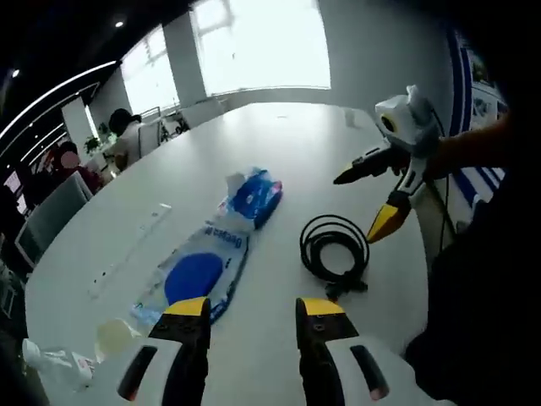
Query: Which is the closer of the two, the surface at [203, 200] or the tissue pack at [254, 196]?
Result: tissue pack at [254, 196]
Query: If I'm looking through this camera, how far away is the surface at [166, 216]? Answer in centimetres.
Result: 40.7
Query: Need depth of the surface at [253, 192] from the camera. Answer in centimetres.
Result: 36.4
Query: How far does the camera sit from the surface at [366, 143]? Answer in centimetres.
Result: 58.4
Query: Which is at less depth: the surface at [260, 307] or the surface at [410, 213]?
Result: surface at [260, 307]
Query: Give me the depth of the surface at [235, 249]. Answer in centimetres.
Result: 29.2
